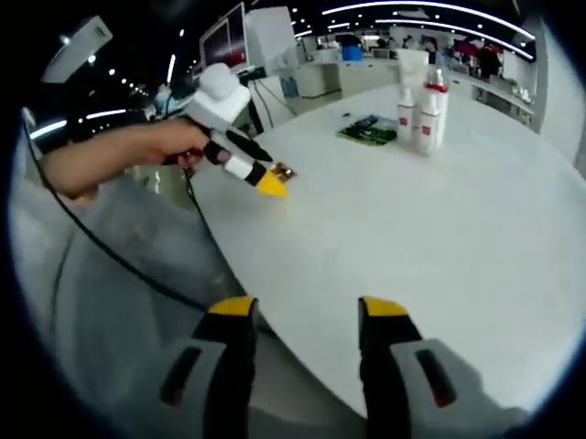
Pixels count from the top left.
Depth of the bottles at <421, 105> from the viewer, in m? 0.230 meters
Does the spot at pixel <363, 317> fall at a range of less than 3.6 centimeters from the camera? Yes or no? No
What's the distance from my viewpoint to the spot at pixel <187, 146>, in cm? 19.1 centimeters
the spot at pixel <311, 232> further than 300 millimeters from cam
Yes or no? No
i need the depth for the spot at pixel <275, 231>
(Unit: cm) 23.5 centimeters
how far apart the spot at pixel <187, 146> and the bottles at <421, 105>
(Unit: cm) 34.6 centimeters
